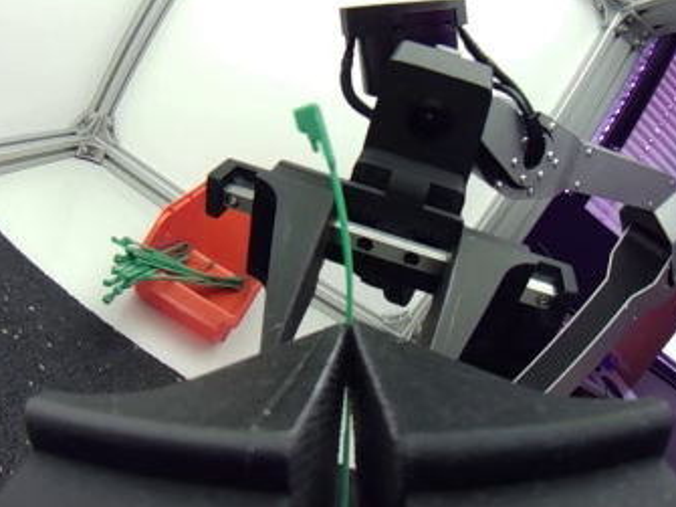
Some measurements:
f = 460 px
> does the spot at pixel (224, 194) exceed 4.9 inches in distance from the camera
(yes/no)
yes
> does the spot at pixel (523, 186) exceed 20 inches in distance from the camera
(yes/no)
no
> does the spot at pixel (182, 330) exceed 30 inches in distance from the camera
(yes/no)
no
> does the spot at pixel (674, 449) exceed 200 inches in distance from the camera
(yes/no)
no
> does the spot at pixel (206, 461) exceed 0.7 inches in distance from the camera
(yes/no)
yes
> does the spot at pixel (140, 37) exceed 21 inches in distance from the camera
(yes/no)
yes
